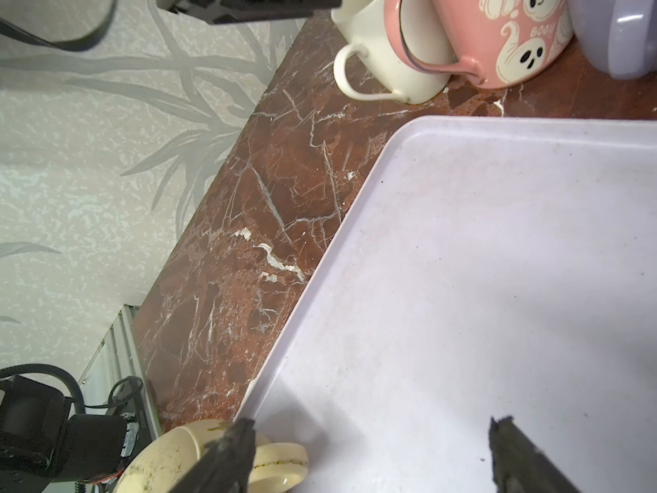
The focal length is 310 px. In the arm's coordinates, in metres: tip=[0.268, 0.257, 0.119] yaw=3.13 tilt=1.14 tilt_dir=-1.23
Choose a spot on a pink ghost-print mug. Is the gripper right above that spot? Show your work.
Pink ghost-print mug: at (504, 17)
Where the gripper would land: (481, 444)
Offset right in the image ≈ 0.080 m
Offset up in the image ≈ 0.223 m
Image right, in the arm's axes = (cos(yaw), sin(yaw)) = (cos(3.13), sin(3.13)) = (-1.000, 0.012)
Image up, in the arm's axes = (-sin(yaw), cos(yaw)) = (-0.012, -1.000)
Move = offset right × image right + offset up × image up = 0.080 × (-1.000, 0.012) + 0.223 × (-0.012, -1.000) = (-0.083, -0.222) m
New position = tip + move = (0.268, 0.257) + (-0.083, -0.222) = (0.185, 0.035) m
Length of the move = √((-0.083)² + (-0.222)²) = 0.237 m
Lined up (within 0.02 m)? 0.237 ≥ 0.02, so no
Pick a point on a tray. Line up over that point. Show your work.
Tray: at (569, 274)
Where the gripper would land: (481, 444)
Offset right in the image ≈ 0.065 m
Offset up in the image ≈ 0.075 m
Image right, in the arm's axes = (cos(yaw), sin(yaw)) = (cos(3.13), sin(3.13)) = (-1.000, 0.012)
Image up, in the arm's axes = (-sin(yaw), cos(yaw)) = (-0.012, -1.000)
Move = offset right × image right + offset up × image up = 0.065 × (-1.000, 0.012) + 0.075 × (-0.012, -1.000) = (-0.066, -0.074) m
New position = tip + move = (0.268, 0.257) + (-0.066, -0.074) = (0.202, 0.183) m
Length of the move = √((-0.066)² + (-0.074)²) = 0.099 m
Already lined up (within 0.02 m)? 0.099 ≥ 0.02, so no
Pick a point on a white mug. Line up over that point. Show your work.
White mug: at (412, 86)
Where the gripper would land: (481, 444)
Offset right in the image ≈ 0.000 m
Offset up in the image ≈ 0.266 m
Image right, in the arm's axes = (cos(yaw), sin(yaw)) = (cos(3.13), sin(3.13)) = (-1.000, 0.012)
Image up, in the arm's axes = (-sin(yaw), cos(yaw)) = (-0.012, -1.000)
Move = offset right × image right + offset up × image up = 0.000 × (-1.000, 0.012) + 0.266 × (-0.012, -1.000) = (-0.003, -0.266) m
New position = tip + move = (0.268, 0.257) + (-0.003, -0.266) = (0.265, -0.009) m
Length of the move = √((-0.003)² + (-0.266)²) = 0.266 m
Already lined up (within 0.02 m)? 0.266 ≥ 0.02, so no
